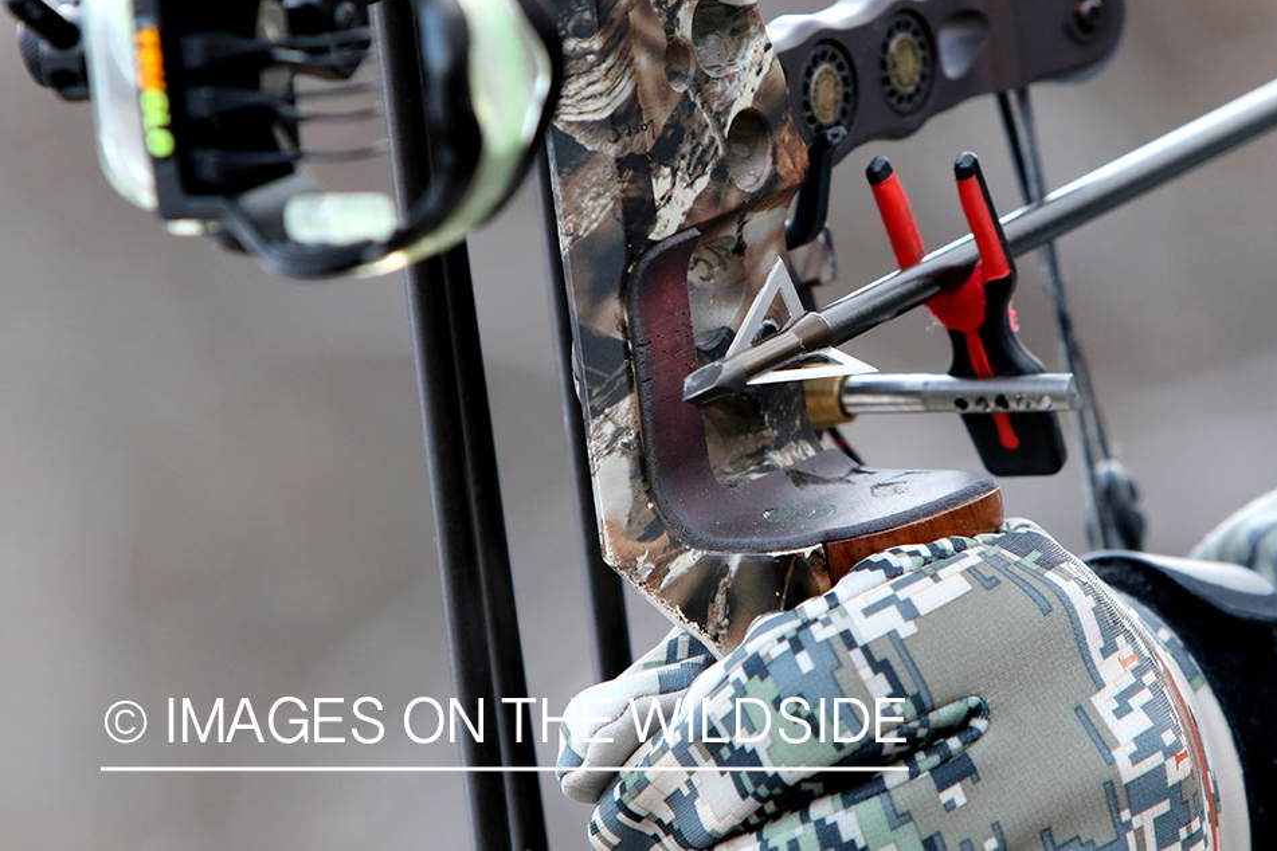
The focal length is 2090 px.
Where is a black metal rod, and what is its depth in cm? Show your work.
Position in the image: (580, 462)
Opposite edges: (540, 155), (612, 675)
Span in pixels = sqrt((612 - 540)**2 + (675 - 155)**2) = 525 px
Physical span ~ 12.5 cm
Distance from the camera = focal length * physical span / span in pixels = 2090 * 12.5 / 525 = 49.8 cm
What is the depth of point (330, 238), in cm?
38.1
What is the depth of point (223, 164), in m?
0.384
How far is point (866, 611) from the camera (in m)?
0.422
